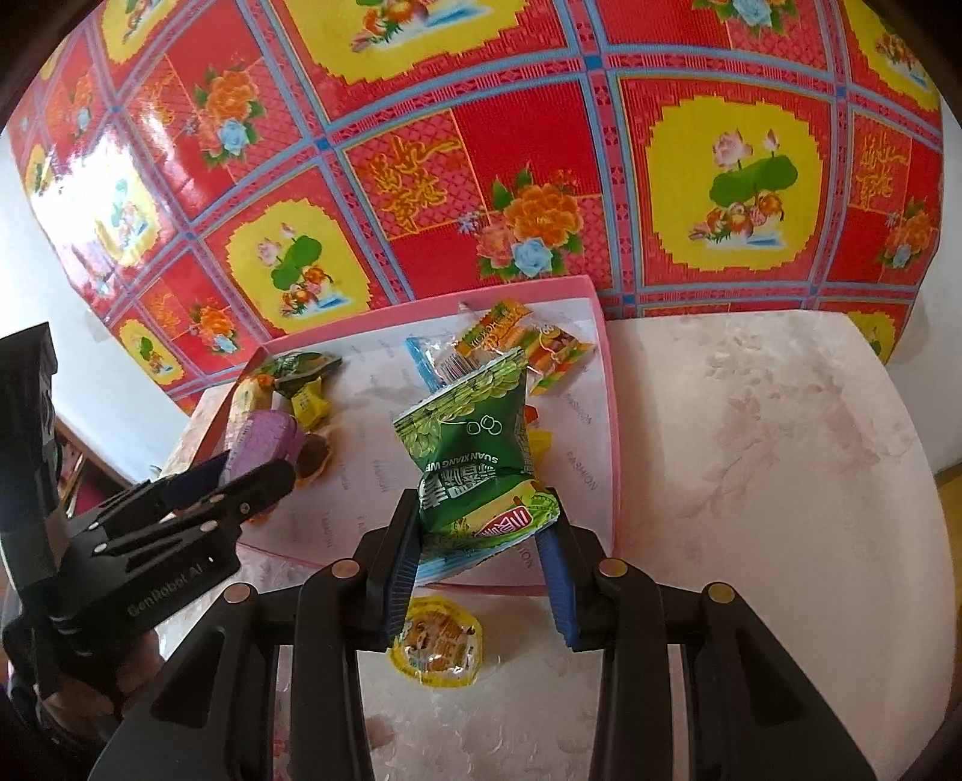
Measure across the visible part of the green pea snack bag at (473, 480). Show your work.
Actual size ~ 5.6 cm
Opposite edges: (452, 385), (490, 556)
Size in pixels = sqrt((490 - 452)**2 + (556 - 385)**2) = 175 px
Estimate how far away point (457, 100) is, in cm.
13.4
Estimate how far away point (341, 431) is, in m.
0.225
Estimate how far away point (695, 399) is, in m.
0.165
